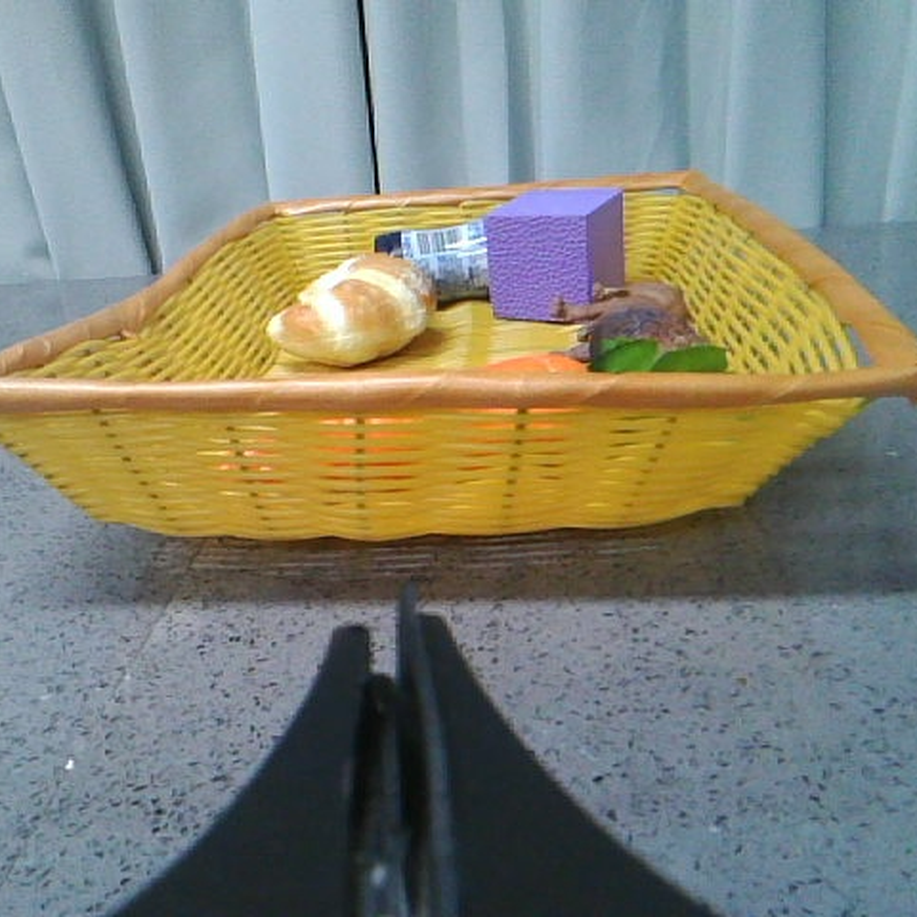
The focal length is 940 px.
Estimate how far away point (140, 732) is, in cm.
25.6
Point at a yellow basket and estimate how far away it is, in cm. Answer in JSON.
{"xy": [157, 409], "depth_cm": 26.7}
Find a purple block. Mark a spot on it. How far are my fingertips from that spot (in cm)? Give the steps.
Where the fingertips would meet: pixel (398, 694), depth ≈ 11.7 cm
Purple block: pixel (556, 237), depth ≈ 50.0 cm
Ahead = object depth - fingertip depth = 50.0 - 11.7 = 38.3 cm
Right of the fingertips ≈ 9.4 cm
Down from the fingertips ≈ -13.7 cm
Straight-line distance = sqrt(ahead^2 + right^2 + down^2) = sqrt(38.3^2 + 9.4^2 + (-13.7)^2) = 41.7 cm
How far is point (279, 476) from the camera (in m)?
0.283
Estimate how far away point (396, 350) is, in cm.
49.8
